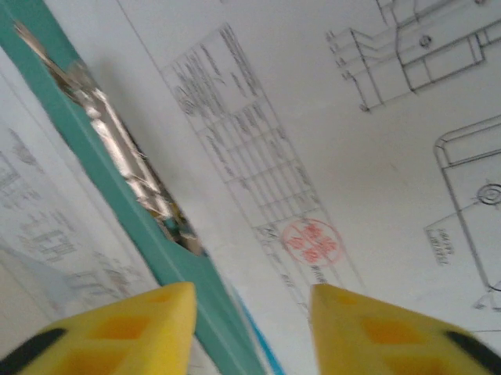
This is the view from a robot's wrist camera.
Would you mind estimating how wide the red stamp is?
27 mm
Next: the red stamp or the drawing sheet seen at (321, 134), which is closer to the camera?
the drawing sheet
